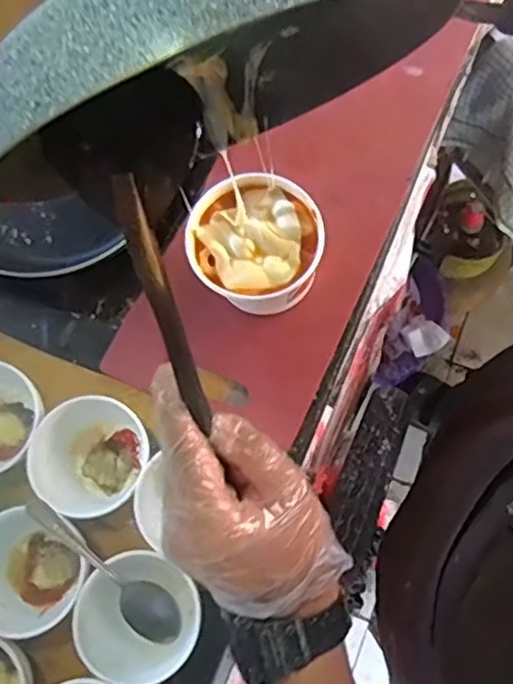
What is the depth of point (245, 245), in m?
0.516
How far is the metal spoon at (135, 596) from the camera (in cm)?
48.7
